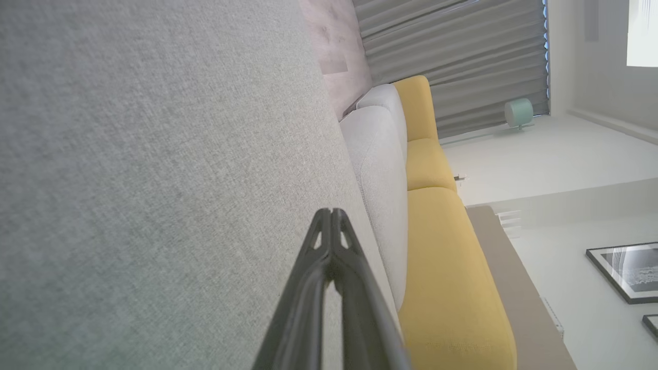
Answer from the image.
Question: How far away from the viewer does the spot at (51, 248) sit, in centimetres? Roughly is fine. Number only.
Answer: 8

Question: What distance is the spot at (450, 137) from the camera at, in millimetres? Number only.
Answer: 3455

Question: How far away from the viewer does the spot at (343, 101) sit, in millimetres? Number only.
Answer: 1838

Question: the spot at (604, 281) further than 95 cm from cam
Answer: Yes

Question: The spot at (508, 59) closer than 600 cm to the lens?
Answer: Yes

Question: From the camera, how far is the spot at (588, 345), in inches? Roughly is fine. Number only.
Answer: 43

